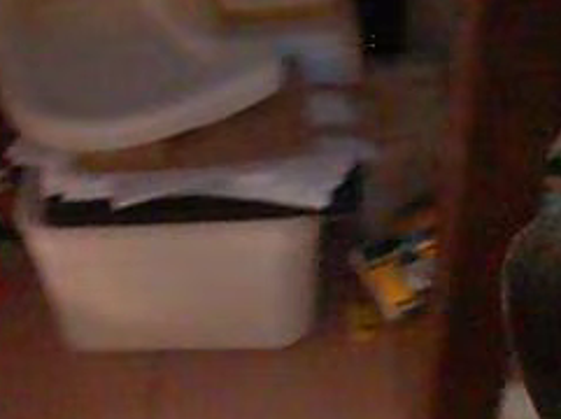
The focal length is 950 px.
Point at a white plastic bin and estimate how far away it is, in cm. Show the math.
Pixel: (180, 285)
Opposite edges: (33, 259), (314, 298)
Span in pixels = √((314 - 33)² + (298 - 259)²) = 284 px
True span ≈ 31.1 cm
Depth = focal length × true span / span in pixels = 950 × 31.1 / 284 = 104.0 cm
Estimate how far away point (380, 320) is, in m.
1.062
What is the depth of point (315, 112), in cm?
97.9
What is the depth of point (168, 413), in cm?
100.1
